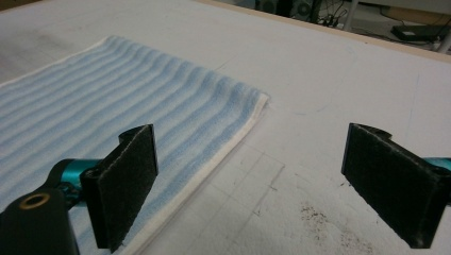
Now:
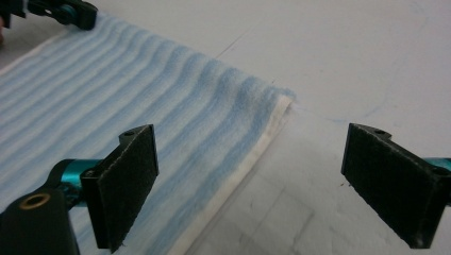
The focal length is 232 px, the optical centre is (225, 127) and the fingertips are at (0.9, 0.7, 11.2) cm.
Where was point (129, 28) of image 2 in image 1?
[143, 47]
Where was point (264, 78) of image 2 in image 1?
[249, 83]
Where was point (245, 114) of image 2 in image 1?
[236, 106]
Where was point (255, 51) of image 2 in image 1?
[243, 66]
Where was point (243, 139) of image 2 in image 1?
[235, 122]
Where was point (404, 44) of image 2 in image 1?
[343, 70]
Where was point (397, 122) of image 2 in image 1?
[338, 116]
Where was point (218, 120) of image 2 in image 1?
[217, 110]
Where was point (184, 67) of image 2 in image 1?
[190, 75]
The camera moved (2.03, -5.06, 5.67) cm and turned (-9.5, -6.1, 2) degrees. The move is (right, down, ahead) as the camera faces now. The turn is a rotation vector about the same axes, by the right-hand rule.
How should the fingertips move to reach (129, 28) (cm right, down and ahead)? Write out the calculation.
Match in image 1: (143, 47)
Lens distortion: small
With the camera's turn undone = (143, 47) rotated by (9.5, 6.1, -2) degrees = (162, 7)
Disparity in x = 162 − 129 = 33 px
Pixels from centre = 162 − 225 = -63 px
Depth = (focal length × move right − pixels from centre × move ahead) / disparity = (232 × 2.03 − (-63) × 5.67) / 33 = (470.96 − (-357.21)) / 33 = 828.17 / 33 = 25.1 cm
Right of the camera = (x − centre x) × depth / focal length = (129 − 225) × 25.1 / 232 = -10.4 cm
Down from the camera = (y − centre y) × depth / focal length = (28 − 127) × 25.1 / 232 = -10.7 cm
From the fingertips = (right, down, depth) − fingertips = (-10.4, -10.7, 25.1) − (0.9, 0.7, 11.2) = (-11.3, -11.4, 13.9) cm
Between the fingers? no
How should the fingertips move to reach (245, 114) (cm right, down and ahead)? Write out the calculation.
Match in image 1: (236, 106)
Lens distortion: small
With the camera's turn undone = (236, 106) rotated by (9.5, 6.1, -2) degrees = (260, 65)
Disparity in y = 65 − 114 = -49 px
Pixels from centre = 65 − 127 = -62 px
Depth = (focal length × move down − pixels from centre × move ahead) / disparity = (232 × (-5.06) − (-62) × 5.67) / (-49) = (-1173.92 − (-351.54)) / (-49) = -822.38 / (-49) = 16.8 cm
Right of the camera = (x − centre x) × depth / focal length = (245 − 225) × 16.8 / 232 = 1.4 cm
Down from the camera = (y − centre y) × depth / focal length = (114 − 127) × 16.8 / 232 = -0.9 cm
From the fingertips = (right, down, depth) − fingertips = (1.4, -0.9, 16.8) − (0.9, 0.7, 11.2) = (0.5, -1.6, 5.6) cm
Between the fingers? no
